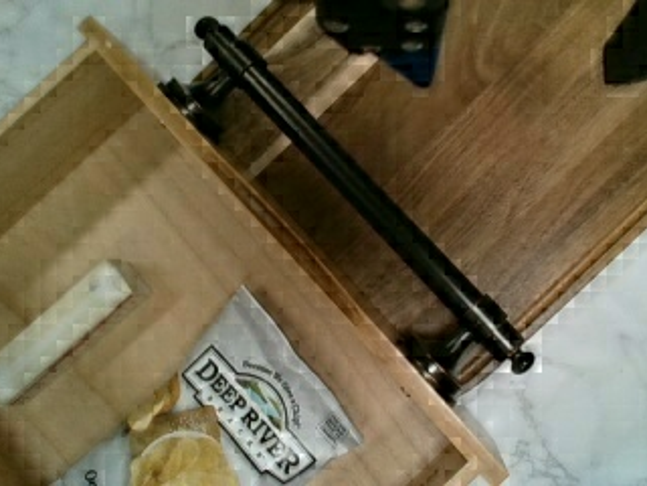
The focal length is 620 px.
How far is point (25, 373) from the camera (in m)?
0.40
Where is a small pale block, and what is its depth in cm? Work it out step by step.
Location: (55, 329)
Endpoints: (42, 313), (73, 348)
Apparent size = √((73 − 42)² + (348 − 313)²) = 47 px
Actual size ≈ 3.1 cm
Depth = focal length × actual size ÷ apparent size = 620 × 3.1 ÷ 47 = 40.9 cm
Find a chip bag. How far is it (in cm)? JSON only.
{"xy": [237, 412], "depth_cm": 40.4}
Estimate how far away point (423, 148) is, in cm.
46.1
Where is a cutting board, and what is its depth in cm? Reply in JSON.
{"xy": [544, 173], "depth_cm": 45.2}
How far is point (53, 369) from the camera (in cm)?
44.4
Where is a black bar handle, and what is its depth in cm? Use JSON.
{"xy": [364, 203], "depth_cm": 38.8}
